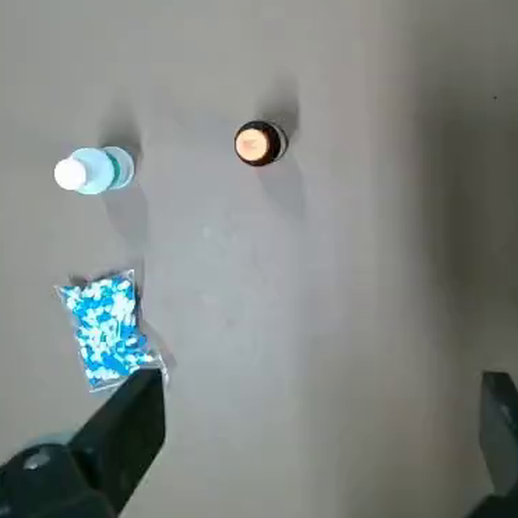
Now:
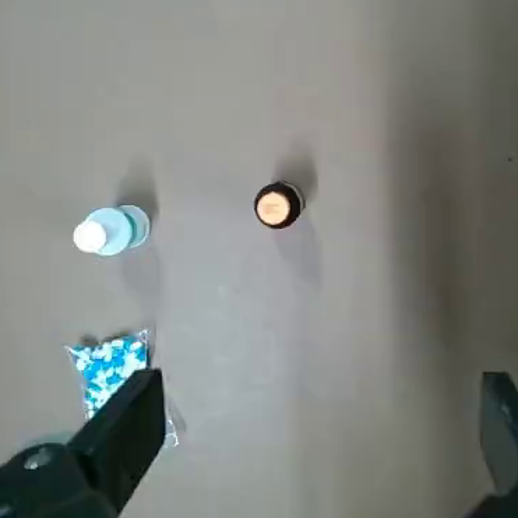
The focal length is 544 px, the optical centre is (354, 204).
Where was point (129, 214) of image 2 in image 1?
[112, 155]
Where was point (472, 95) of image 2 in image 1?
[457, 31]
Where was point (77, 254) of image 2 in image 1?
[60, 193]
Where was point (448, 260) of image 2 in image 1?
[432, 199]
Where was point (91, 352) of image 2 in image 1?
[80, 291]
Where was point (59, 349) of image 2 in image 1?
[48, 288]
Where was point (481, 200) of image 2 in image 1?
[465, 138]
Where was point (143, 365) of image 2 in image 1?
[131, 304]
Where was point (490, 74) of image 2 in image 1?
[476, 9]
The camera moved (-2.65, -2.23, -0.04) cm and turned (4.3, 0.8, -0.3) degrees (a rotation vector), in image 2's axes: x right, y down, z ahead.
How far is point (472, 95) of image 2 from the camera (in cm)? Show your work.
Match in image 1: (457, 31)
Lens distortion: small
Without the rotation = (457, 31) rotated by (-4.3, -0.8, 0.3) degrees = (448, 76)
Parallax in x = 448 − 472 = -24 px
Pixels from centre = 448 − 354 = 94 px
Depth = (focal length × move right − pixels from centre × move ahead) / parallax = (544 × (-2.65) − 94 × (-0.04)) / (-24) = (-1441.6 − (-3.76)) / (-24) = -1437.84 / (-24) = 59.9 cm
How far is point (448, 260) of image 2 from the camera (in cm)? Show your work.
Match in image 1: (432, 199)
Lens distortion: small
Without the rotation = (432, 199) rotated by (-4.3, -0.8, 0.3) degrees = (424, 240)
Parallax in x = 424 − 448 = -24 px
Pixels from centre = 424 − 354 = 70 px
Depth = (focal length × move right − pixels from centre × move ahead) / parallax = (544 × (-2.65) − 70 × (-0.04)) / (-24) = (-1441.6 − (-2.8)) / (-24) = -1438.8 / (-24) = 59.9 cm
